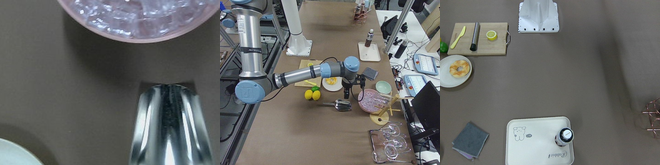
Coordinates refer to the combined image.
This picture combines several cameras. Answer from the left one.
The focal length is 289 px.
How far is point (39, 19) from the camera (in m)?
0.38
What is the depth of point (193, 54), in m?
0.37
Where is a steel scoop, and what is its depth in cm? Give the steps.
Pixel: (170, 149)
Opposite edges: (130, 156), (212, 156)
Span in pixels = 212 - 130 = 82 px
True span ≈ 9.7 cm
Distance from the camera = focal length * true span / span in pixels = 289 * 9.7 / 82 = 34.2 cm
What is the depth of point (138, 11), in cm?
29.8
